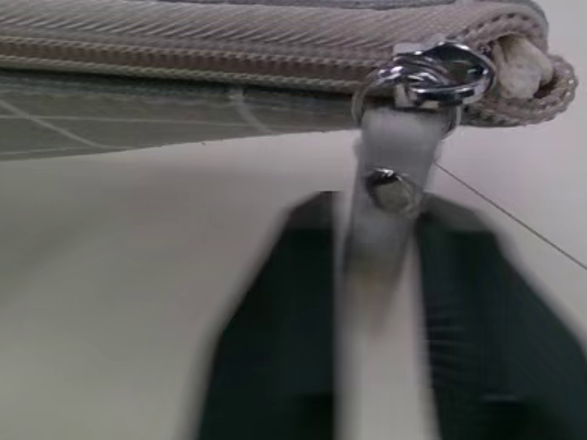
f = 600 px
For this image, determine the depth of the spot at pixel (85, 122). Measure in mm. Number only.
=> 94
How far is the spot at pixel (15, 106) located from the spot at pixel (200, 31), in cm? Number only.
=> 3.4
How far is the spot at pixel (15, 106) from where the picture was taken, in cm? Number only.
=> 9.0
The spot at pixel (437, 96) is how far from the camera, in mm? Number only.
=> 75
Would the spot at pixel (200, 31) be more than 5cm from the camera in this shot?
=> Yes
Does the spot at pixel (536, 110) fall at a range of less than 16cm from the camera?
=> Yes
